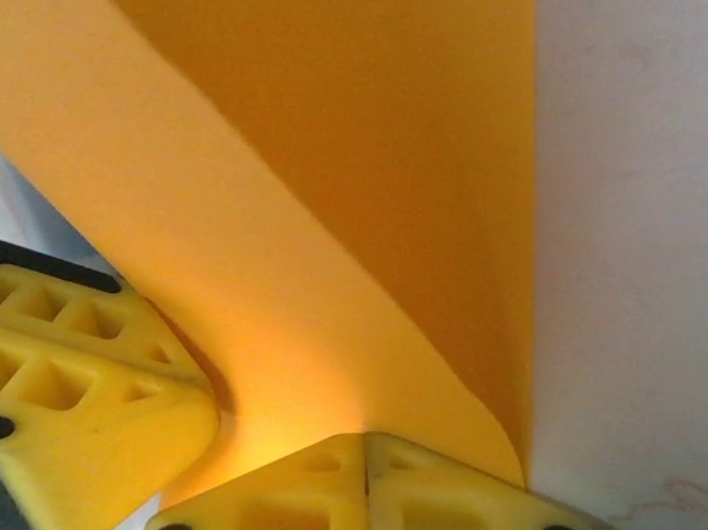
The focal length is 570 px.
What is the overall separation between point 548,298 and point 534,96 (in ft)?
0.069

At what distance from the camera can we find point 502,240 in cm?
6.1

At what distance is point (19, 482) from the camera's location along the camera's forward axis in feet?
0.324

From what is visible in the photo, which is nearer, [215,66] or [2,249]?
[215,66]

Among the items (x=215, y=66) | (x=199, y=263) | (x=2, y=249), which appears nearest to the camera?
(x=215, y=66)

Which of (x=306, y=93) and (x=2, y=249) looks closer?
(x=306, y=93)

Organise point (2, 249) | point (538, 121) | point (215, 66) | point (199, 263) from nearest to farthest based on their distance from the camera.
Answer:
point (538, 121) → point (215, 66) → point (199, 263) → point (2, 249)

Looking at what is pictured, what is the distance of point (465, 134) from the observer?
0.197 ft

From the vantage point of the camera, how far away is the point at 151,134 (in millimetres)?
91

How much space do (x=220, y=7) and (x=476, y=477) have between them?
70 mm

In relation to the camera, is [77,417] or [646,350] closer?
[646,350]

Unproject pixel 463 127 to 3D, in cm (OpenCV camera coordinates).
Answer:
(1.1, -1.5, 6.0)

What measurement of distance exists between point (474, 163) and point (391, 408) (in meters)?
0.040

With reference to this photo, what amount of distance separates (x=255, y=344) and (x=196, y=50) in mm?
51

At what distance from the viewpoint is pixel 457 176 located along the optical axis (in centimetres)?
6.2

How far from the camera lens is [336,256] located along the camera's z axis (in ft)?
0.256

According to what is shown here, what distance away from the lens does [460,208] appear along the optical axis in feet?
0.207

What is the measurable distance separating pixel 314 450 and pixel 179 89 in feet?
0.184

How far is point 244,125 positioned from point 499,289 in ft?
0.136

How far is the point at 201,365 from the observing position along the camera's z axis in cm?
12.7

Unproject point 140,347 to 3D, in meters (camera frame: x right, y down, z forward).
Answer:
(-0.045, 0.018, 0.122)

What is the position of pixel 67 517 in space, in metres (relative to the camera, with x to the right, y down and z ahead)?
(-0.054, 0.047, 0.107)

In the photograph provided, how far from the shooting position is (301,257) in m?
0.083
